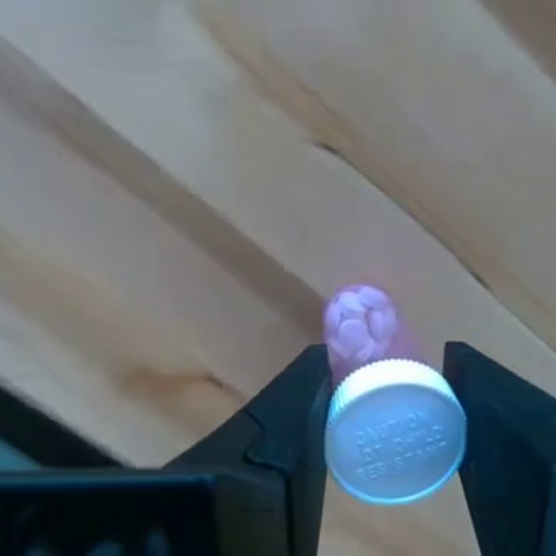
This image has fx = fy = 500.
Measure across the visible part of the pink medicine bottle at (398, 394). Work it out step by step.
Actual span ≈ 2.0 cm
Edges: (334, 394), (453, 394)
Span in pixels = 453 − 334 = 119 px
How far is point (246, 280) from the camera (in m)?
0.152
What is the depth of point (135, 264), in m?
0.151
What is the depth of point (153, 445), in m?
0.173
